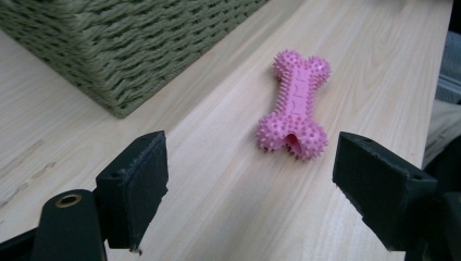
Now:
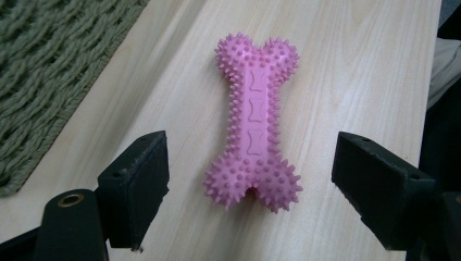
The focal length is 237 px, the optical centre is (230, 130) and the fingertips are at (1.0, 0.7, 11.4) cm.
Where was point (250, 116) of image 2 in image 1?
[295, 92]
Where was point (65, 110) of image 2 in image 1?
[168, 75]
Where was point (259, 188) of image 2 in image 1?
[296, 134]
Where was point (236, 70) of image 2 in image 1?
[288, 68]
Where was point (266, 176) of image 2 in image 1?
[303, 126]
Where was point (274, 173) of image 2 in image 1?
[309, 125]
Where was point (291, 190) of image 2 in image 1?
[320, 139]
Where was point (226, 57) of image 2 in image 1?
[282, 60]
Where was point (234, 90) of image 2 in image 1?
[284, 79]
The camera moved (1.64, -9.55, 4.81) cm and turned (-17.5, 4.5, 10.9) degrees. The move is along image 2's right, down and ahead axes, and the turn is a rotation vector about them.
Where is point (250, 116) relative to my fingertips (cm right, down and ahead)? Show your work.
Match in image 1: (295, 92)
Lens distortion: small
With the camera's turn undone = (295, 92) rotated by (17.5, -4.5, -10.9) degrees = (265, 2)
Parallax in y = 2 - 116 = -114 px
Pixels from centre = 2 - 130 = -128 px
Depth = (focal length · move down - pixels from centre · move ahead) / parallax = (237 · (-9.55) - (-128) · 4.81) / (-114) = (-2263.35 - (-615.68)) / (-114) = -1647.67 / (-114) = 14.5 cm
Right of the camera = (x - centre x) · depth / focal length = (250 - 230) · 14.5 / 237 = 1.2 cm
Down from the camera = (y - centre y) · depth / focal length = (116 - 130) · 14.5 / 237 = -0.9 cm
From the fingertips = (right, down, depth) - fingertips = (1.2, -0.9, 14.5) - (1.0, 0.7, 11.4) = (0.2, -1.6, 3.1) cm
Between the fingers? no
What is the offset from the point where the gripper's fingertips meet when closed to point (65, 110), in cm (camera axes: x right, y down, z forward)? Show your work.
Match in image 1: (168, 75)
Lens distortion: small
With the camera's turn undone = (168, 75) rotated by (17.5, -4.5, -10.9) degrees = (120, 5)
Parallax in y = 5 - 110 = -105 px
Pixels from centre = 5 - 130 = -125 px
Depth = (focal length · move down - pixels from centre · move ahead) / parallax = (237 · (-9.55) - (-125) · 4.81) / (-105) = (-2263.35 - (-601.25)) / (-105) = -1662.1 / (-105) = 15.8 cm
Right of the camera = (x - centre x) · depth / focal length = (65 - 230) · 15.8 / 237 = -11.0 cm
Down from the camera = (y - centre y) · depth / focal length = (110 - 130) · 15.8 / 237 = -1.3 cm
From the fingertips = (right, down, depth) - fingertips = (-11.0, -1.3, 15.8) - (1.0, 0.7, 11.4) = (-12.0, -2.0, 4.4) cm
Between the fingers? no
